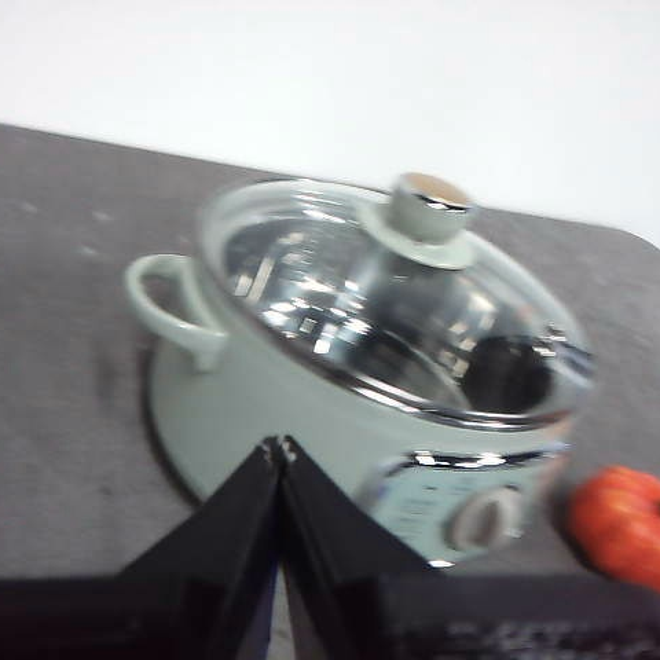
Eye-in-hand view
Q: How far away along the pointing direction is the pot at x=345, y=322 from the gripper fingertips?
1: 21.2 cm 2: 52.6 cm 3: 33.4 cm 4: 82.8 cm
A: 3
Q: sideways and vertical correction to aim the gripper at the knob at x=486, y=519?
1: 9.8 cm to the right and 11.5 cm up 2: 9.8 cm to the left and 11.5 cm down 3: 9.8 cm to the left and 11.5 cm up 4: 9.8 cm to the right and 11.5 cm down
A: 4
Q: Within 5 cm, is the end effector aimed at the pot?
1: No 2: Yes
A: 1
